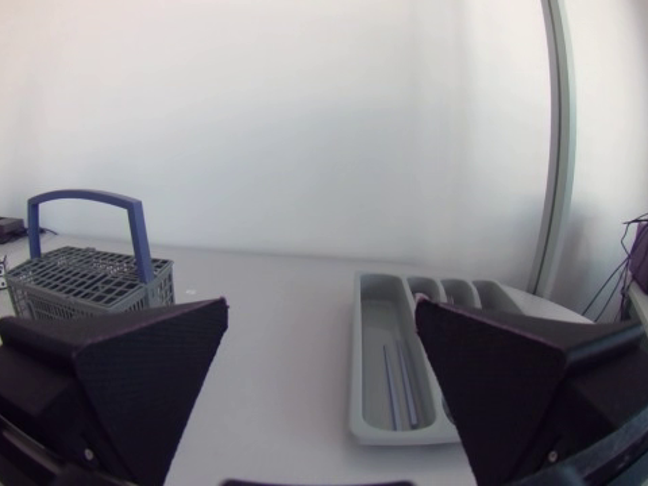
Query: Camera-to-point (371, 335) range in meters?
Result: 0.451 meters.
Query: Judging from the image, how far is the tray at (408, 347) from point (537, 139) in meters?
Result: 0.783 meters.
Query: Could you estimate how far the tray at (408, 347) is from the camera in meters?
Result: 0.403 meters.
Query: Who's farther from the camera here, point (567, 290) or point (537, 139)?
Result: Point (567, 290).
Query: Determine whether point (315, 177) is positioned farther from the camera than point (282, 452).
Result: Yes.
